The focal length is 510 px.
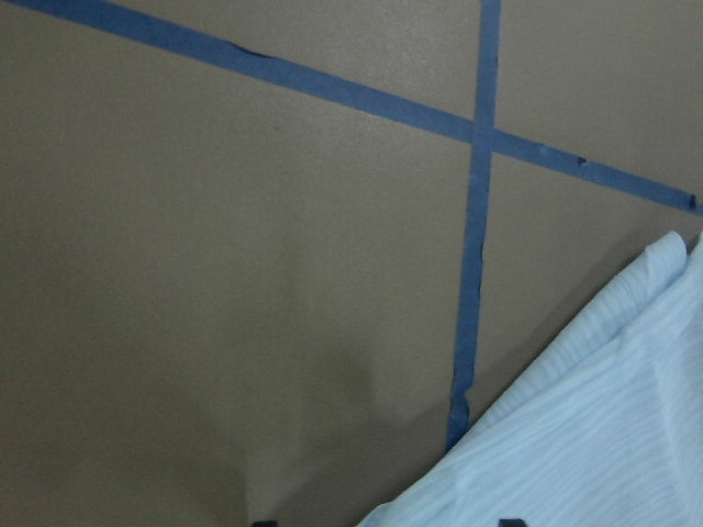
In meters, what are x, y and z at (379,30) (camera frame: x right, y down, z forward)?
(0.010, -0.089, 0.191)

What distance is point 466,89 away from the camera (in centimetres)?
20.3

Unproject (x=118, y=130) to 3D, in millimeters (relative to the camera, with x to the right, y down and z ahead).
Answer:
(-70, -41, 152)

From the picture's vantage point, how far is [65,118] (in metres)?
0.15

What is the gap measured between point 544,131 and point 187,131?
145 millimetres

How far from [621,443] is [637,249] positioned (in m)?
0.08

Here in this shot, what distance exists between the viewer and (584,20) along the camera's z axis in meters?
0.23

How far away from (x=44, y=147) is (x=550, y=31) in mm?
205

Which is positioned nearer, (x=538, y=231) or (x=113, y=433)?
(x=113, y=433)

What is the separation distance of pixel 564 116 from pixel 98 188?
0.610ft

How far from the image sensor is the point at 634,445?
0.21 meters

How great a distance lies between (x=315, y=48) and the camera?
0.18 m

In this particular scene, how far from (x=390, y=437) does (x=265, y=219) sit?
8.4 centimetres

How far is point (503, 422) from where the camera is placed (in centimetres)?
18.5

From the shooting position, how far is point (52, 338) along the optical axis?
14.0cm

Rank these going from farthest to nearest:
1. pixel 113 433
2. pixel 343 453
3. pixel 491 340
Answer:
pixel 491 340, pixel 343 453, pixel 113 433

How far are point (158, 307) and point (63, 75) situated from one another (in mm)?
73

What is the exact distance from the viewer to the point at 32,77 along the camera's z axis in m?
0.14

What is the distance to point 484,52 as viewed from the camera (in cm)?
20.9

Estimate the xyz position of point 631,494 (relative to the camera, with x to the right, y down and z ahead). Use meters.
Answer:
(0.113, 0.093, 0.207)

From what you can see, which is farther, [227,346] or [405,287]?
[405,287]

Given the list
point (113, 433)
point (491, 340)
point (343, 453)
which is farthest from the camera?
point (491, 340)

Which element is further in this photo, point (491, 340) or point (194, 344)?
point (491, 340)
